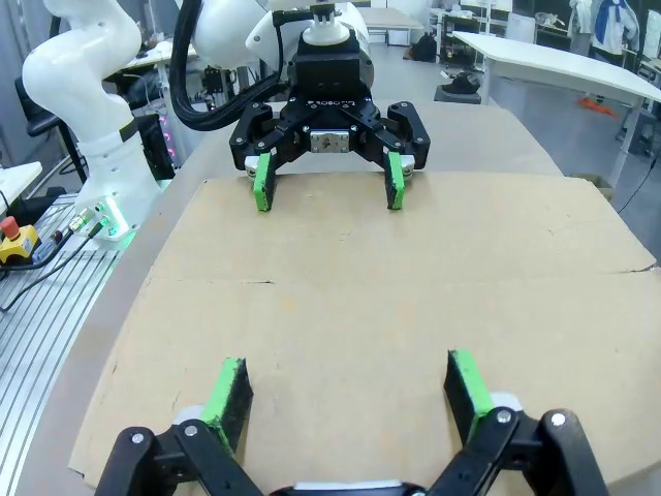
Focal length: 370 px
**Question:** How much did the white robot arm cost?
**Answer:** Can't tell from the photo.

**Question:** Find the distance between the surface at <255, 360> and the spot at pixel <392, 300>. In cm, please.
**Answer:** 7.3 centimeters

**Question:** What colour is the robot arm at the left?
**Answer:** The robot arm at the left is white.

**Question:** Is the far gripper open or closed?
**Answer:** It's open.

